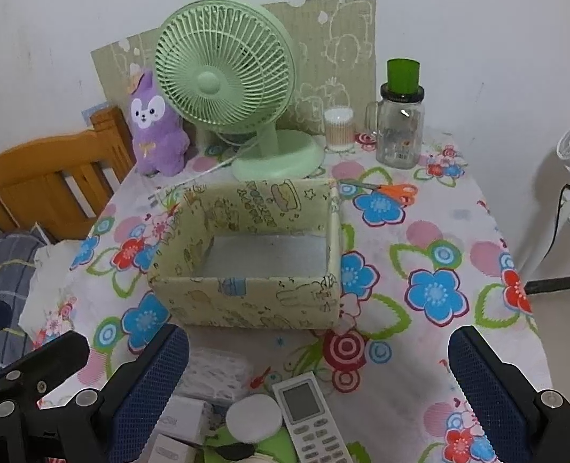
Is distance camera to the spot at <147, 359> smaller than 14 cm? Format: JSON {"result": true}
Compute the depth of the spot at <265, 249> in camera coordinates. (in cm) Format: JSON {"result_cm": 45.2}
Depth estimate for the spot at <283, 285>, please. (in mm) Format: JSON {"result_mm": 297}
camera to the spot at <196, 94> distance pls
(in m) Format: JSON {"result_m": 0.417}
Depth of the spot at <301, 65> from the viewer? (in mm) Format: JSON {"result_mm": 578}
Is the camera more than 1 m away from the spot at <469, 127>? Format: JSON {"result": false}
